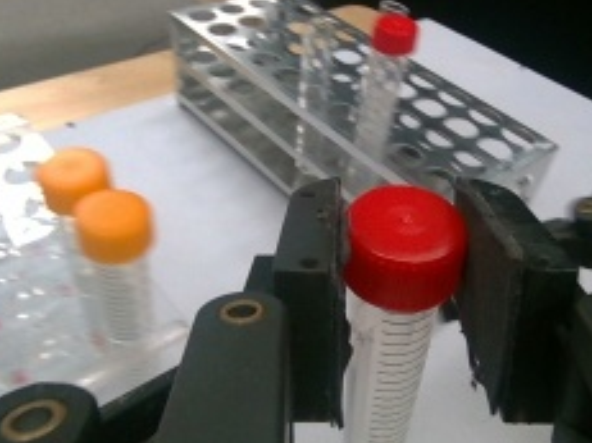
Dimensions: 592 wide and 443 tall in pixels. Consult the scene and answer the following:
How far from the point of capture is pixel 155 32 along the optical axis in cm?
209.1

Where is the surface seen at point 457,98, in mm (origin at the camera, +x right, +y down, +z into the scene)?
(98, -74, 329)

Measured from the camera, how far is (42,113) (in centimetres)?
44.1

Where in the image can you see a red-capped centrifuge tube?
(390, 346)

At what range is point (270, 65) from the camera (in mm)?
341

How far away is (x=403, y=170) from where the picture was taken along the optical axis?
0.27 metres

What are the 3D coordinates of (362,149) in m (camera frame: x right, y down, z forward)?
(0.034, -0.036, 0.279)

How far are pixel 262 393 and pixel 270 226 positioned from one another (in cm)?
28.1

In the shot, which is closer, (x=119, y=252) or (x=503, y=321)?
(x=503, y=321)

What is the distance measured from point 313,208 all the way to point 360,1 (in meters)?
1.51

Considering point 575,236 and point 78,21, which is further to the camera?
point 78,21

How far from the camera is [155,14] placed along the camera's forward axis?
2220 mm

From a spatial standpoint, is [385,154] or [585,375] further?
[385,154]

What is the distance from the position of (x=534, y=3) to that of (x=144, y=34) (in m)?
1.43

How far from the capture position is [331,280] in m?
0.08

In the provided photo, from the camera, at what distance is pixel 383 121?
0.27 m

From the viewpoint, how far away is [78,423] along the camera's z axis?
6.0 cm

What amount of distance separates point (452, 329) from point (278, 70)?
179 mm
